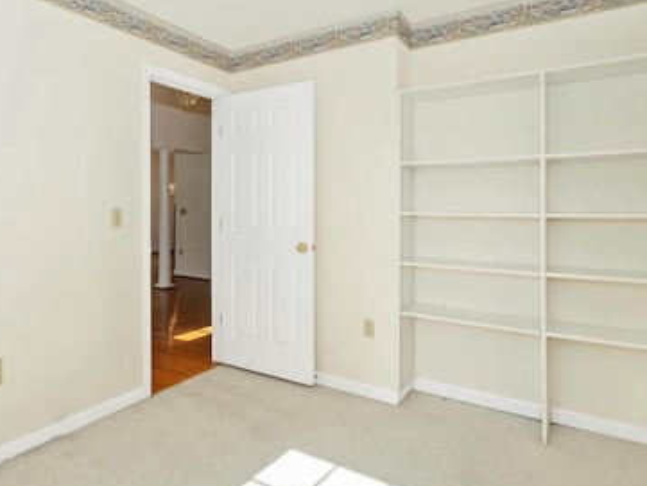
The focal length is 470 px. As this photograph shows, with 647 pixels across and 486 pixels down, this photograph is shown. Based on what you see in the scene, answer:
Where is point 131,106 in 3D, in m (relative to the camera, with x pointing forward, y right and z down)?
(2.66, -1.18, -0.84)

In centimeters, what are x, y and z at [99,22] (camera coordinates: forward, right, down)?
(241, -128, -126)

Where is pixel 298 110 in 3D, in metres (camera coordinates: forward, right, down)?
(3.17, -0.19, -0.91)

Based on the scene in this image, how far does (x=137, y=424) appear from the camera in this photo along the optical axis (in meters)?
2.58

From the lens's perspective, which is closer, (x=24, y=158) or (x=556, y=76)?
(x=24, y=158)

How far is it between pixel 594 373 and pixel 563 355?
0.50ft

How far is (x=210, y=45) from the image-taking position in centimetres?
329

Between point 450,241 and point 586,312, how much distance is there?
78 cm

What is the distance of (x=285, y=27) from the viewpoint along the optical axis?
10.3 feet

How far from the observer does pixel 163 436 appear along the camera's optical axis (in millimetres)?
2479

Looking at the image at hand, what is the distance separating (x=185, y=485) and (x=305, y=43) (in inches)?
109

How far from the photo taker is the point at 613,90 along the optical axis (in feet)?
9.16

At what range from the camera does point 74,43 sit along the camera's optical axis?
228 cm

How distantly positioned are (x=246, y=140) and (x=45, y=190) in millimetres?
1535

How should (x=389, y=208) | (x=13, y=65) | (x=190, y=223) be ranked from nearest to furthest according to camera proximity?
(x=13, y=65), (x=389, y=208), (x=190, y=223)

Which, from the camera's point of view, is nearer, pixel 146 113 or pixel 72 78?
pixel 72 78

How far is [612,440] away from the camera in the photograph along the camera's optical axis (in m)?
2.90

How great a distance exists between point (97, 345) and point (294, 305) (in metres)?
1.32

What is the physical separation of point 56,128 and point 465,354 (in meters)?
2.79

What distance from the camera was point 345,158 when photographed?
3.22 m

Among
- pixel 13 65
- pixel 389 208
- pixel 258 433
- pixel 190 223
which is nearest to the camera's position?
pixel 13 65

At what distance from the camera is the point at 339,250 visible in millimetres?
3296

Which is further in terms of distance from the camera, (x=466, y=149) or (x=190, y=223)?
(x=190, y=223)
